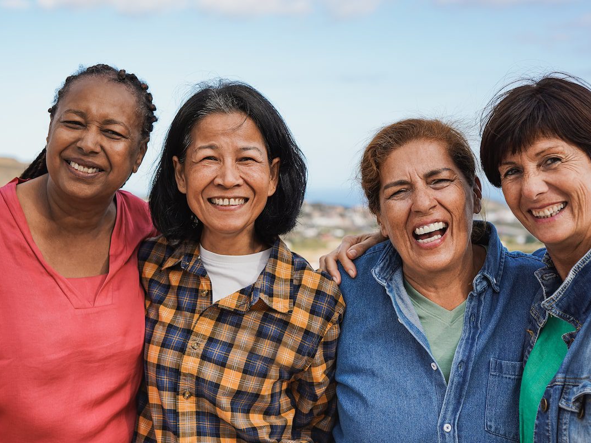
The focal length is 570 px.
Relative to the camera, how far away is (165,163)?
2582 millimetres

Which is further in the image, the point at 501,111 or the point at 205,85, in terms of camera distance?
the point at 205,85

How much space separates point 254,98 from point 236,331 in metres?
1.00

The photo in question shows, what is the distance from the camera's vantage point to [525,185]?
1968mm

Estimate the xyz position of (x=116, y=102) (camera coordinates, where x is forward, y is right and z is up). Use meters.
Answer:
(2.32, -0.73, 0.49)

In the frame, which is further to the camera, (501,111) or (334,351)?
(334,351)

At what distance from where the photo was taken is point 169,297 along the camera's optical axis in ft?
8.13

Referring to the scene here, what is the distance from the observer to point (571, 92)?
195 cm

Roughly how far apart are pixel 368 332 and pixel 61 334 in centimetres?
124

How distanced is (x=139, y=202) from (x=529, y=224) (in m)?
1.82

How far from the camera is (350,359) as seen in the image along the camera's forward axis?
2403 millimetres

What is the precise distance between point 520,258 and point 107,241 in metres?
1.80

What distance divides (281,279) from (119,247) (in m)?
0.73

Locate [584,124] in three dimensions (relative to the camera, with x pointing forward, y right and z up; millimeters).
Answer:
(1888, 955, 321)

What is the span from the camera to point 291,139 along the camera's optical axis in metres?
2.56

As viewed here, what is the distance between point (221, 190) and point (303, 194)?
522mm

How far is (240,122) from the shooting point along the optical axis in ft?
7.80

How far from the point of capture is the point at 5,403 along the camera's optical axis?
7.14ft

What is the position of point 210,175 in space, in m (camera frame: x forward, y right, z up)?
(2.34, -0.35, 0.19)

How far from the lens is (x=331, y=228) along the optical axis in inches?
705
